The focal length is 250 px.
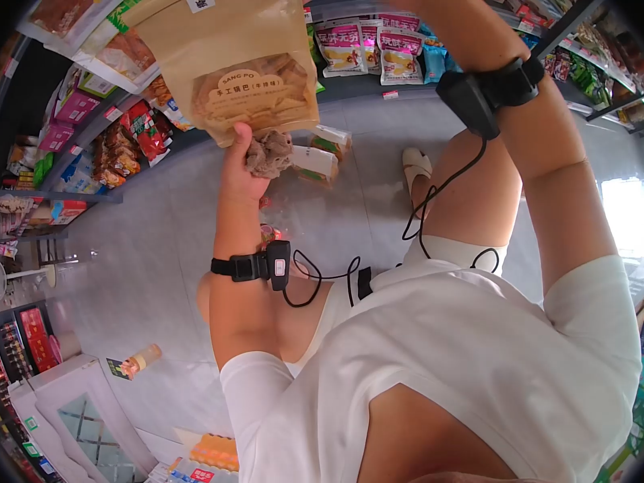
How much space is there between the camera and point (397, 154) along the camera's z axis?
0.871m

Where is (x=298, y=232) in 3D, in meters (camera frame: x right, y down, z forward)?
(-0.081, -0.031, 0.845)

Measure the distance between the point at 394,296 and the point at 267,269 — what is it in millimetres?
186

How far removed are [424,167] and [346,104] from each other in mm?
340

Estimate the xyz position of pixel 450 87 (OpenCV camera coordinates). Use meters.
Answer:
(0.103, -0.126, 0.151)

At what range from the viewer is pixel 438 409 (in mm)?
152

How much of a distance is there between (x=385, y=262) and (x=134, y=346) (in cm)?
131.5

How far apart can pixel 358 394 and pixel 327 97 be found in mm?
831

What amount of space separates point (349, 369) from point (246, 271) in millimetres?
183

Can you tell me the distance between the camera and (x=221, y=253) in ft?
1.053

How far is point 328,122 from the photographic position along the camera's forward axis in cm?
81.7

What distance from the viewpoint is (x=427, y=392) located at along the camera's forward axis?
6.79 inches

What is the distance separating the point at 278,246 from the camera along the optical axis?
340 millimetres

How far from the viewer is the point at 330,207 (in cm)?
84.9

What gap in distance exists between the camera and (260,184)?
330mm

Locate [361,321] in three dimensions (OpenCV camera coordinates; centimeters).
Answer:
(5.3, 10.7, 31.6)

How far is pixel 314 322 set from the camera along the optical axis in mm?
431
